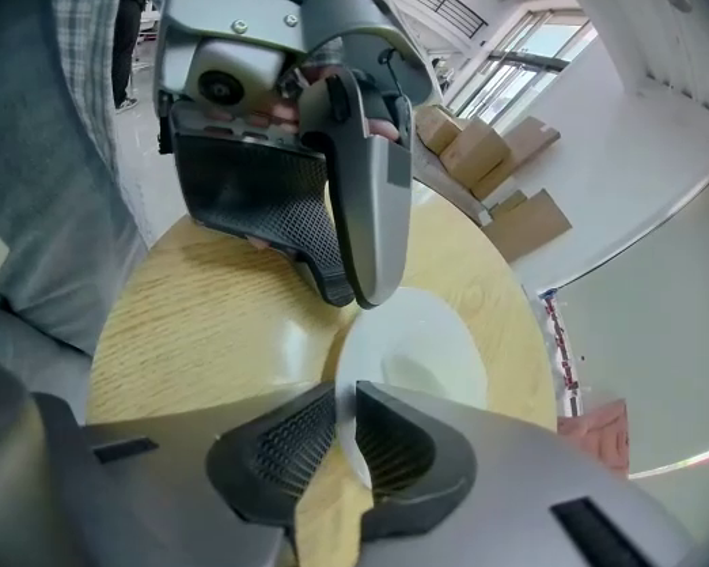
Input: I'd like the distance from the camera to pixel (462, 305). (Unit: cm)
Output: Roughly 19 cm
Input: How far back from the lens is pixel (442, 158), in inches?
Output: Roughly 85 in
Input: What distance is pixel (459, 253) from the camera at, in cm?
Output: Roughly 24 cm
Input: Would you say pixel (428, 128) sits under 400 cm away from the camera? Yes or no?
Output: Yes
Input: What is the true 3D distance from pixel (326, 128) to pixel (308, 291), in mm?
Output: Roughly 84 mm
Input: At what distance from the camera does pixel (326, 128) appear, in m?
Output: Roughly 0.07 m
